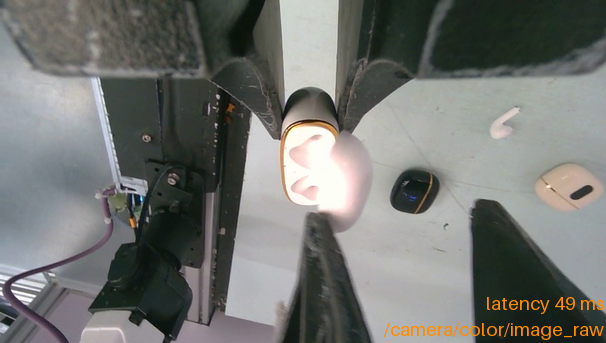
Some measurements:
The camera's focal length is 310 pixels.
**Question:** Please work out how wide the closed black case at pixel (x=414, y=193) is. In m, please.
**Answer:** 0.045 metres wide.

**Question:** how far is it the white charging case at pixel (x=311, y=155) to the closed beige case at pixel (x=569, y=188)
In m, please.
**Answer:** Just about 0.307 metres.

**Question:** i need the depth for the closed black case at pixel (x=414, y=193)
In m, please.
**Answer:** Looks like 0.317 metres.

